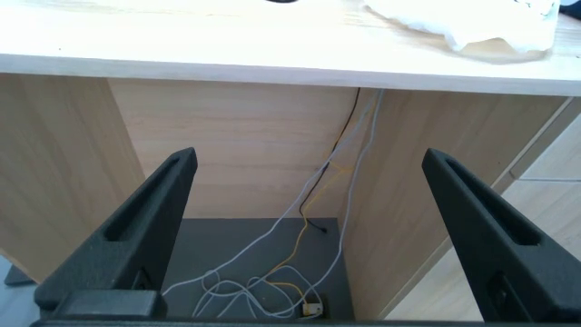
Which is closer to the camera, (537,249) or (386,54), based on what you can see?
(537,249)

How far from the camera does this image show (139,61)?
0.742 feet

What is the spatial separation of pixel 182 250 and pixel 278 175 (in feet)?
1.562

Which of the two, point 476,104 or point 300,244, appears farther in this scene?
point 300,244

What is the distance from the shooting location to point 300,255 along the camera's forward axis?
1.179 m

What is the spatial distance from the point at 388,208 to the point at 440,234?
0.233 meters

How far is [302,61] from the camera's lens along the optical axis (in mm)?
249

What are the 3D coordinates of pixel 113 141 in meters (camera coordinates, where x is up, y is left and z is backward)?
(0.082, 0.481, -0.816)

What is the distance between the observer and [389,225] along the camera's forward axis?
31.25 inches

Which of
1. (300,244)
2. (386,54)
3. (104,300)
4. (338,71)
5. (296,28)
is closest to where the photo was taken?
(104,300)

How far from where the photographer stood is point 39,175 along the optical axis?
54.5 centimetres

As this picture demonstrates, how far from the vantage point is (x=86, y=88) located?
2.261ft

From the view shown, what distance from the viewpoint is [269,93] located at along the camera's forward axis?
83.5 centimetres

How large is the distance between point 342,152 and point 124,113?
26.33 inches

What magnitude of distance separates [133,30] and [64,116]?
16.52 inches

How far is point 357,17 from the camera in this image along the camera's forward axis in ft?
1.256

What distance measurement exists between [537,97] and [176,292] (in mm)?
1115

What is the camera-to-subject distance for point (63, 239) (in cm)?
60.9

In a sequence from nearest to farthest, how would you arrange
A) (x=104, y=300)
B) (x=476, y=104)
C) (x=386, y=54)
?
(x=104, y=300)
(x=386, y=54)
(x=476, y=104)

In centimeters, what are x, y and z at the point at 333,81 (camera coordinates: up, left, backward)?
(7.6, -3.6, -25.5)

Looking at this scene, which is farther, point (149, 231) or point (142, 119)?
point (142, 119)

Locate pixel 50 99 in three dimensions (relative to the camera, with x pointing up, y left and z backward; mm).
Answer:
(138, 462, -575)

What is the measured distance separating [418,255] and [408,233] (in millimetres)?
59
